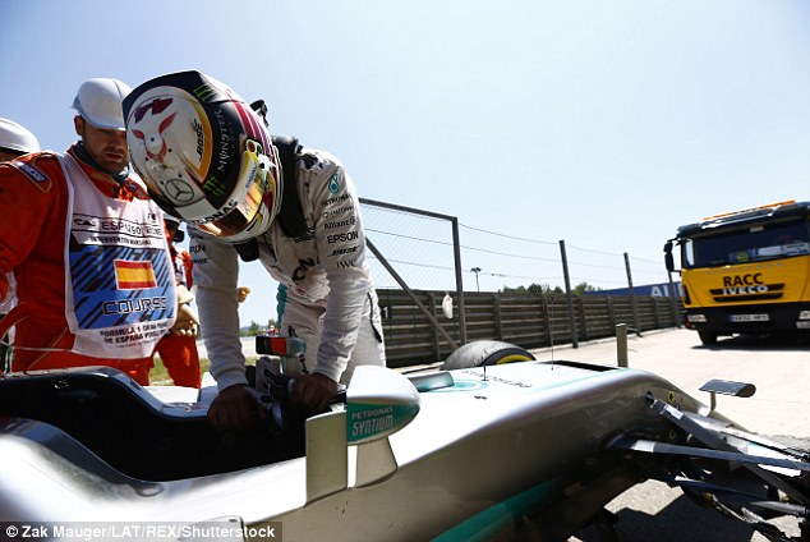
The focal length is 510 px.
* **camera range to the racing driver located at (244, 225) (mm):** 1074
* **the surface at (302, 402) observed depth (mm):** 918
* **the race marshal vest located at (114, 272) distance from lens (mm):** 1351
